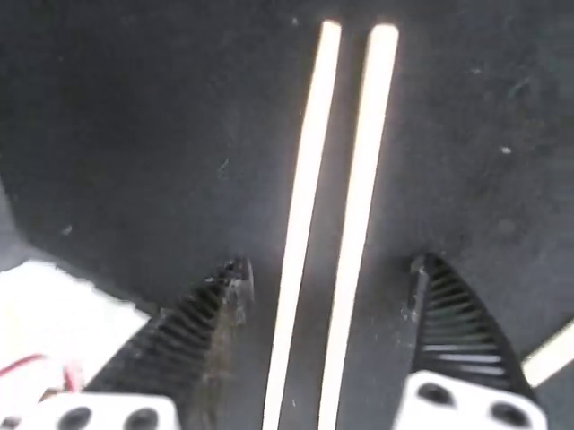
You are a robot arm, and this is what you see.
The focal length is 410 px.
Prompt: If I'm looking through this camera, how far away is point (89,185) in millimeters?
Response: 128

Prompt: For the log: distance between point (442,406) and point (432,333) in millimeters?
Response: 20

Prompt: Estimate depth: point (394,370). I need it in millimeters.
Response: 152

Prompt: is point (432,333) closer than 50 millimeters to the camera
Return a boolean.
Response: false

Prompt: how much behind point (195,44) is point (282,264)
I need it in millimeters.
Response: 33

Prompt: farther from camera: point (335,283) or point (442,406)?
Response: point (335,283)

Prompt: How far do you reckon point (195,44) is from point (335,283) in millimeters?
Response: 83

